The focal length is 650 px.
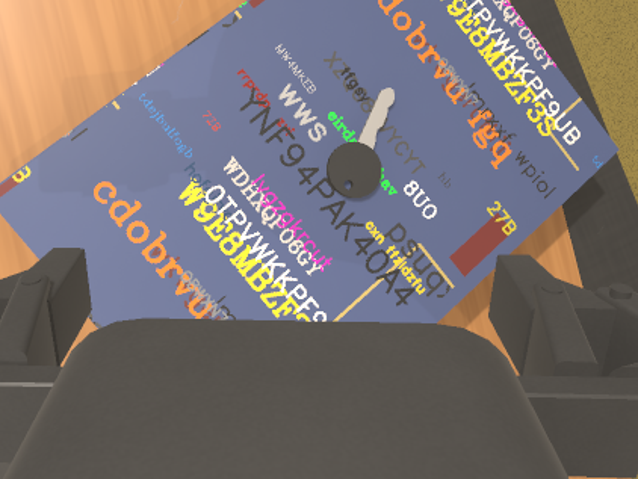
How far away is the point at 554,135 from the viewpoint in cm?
30.7

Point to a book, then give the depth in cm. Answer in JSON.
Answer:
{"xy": [268, 121], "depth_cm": 26.9}

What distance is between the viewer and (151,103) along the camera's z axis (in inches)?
10.08

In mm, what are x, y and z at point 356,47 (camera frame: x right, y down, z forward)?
(16, -84, 281)

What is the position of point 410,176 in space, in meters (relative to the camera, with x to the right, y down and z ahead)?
(0.040, -0.028, 0.287)

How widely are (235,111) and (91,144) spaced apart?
0.195ft

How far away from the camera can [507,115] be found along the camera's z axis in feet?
0.987

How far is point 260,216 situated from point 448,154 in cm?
9.0

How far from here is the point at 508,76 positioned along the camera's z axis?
0.990 ft

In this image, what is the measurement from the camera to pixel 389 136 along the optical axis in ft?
0.934

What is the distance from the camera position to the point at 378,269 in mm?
282

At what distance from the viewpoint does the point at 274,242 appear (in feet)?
0.883

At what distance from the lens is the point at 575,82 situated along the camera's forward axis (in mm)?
351

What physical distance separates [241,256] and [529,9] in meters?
0.208

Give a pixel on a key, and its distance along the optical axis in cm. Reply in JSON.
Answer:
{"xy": [360, 154], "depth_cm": 27.7}
